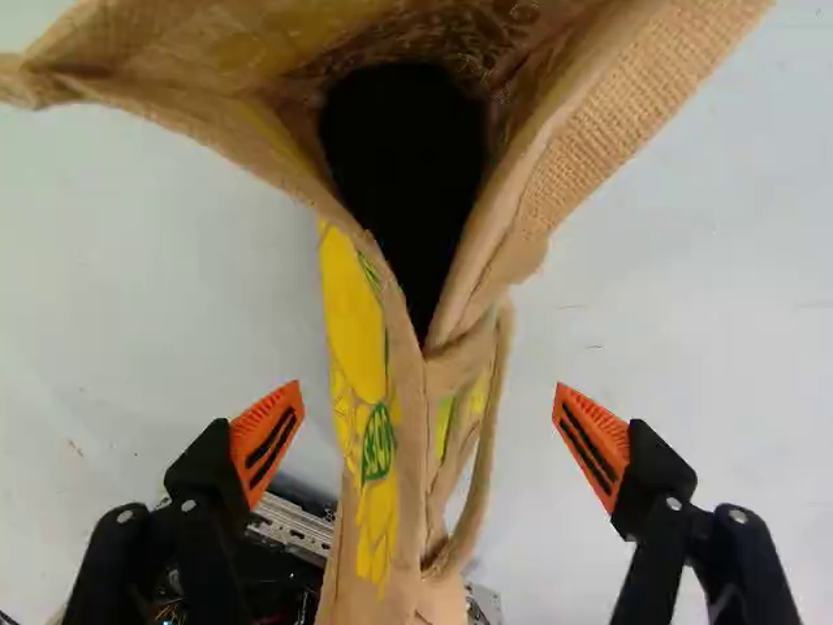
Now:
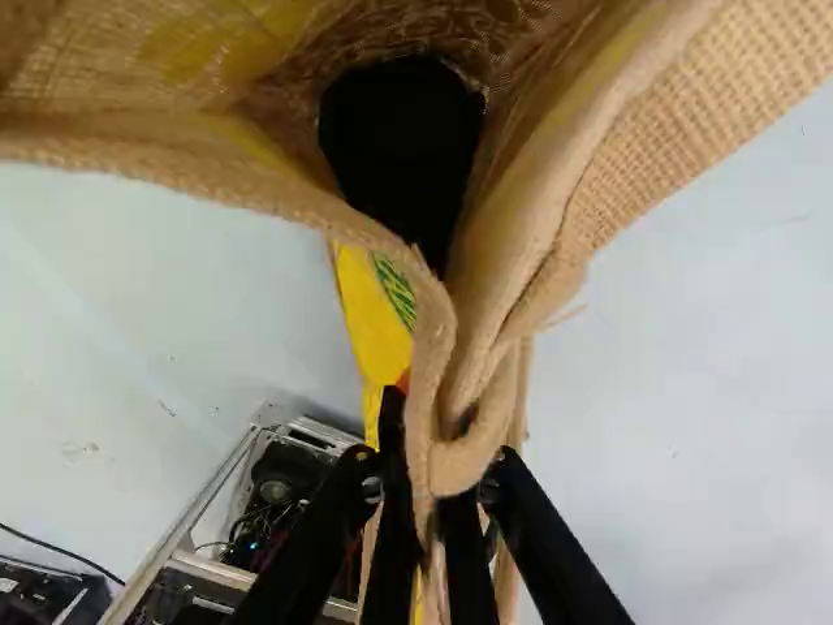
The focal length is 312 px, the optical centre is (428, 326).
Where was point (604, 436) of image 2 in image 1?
[592, 521]
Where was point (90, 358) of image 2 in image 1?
out of view
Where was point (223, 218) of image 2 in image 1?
[157, 233]
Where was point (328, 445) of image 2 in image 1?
[263, 522]
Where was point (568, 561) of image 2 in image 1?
on the gripper
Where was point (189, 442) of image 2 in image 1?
[100, 490]
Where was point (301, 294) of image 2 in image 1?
[248, 334]
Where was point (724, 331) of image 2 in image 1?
[735, 418]
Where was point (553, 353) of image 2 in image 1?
[545, 427]
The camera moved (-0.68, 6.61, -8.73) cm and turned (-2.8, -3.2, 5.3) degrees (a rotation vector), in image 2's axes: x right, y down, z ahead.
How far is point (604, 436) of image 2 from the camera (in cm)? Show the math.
In image 1: (592, 521)
Lens distortion: small
Corrected for the turn = (592, 521) rotated by (2.8, 3.2, -5.3) degrees = (627, 490)
Parallax in y = 490 - 436 = 54 px
Pixels from centre = 490 - 326 = 164 px
Depth = (focal length * move down - pixels from centre * move ahead) / parallax = (312 * 6.61 - 164 * (-8.73)) / 54 = (2062.32 - (-1431.72)) / 54 = 3494.04 / 54 = 64.7 cm
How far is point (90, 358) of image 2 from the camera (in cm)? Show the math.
In image 1: out of view, so can't triangulate
Depth ~ 58.8 cm
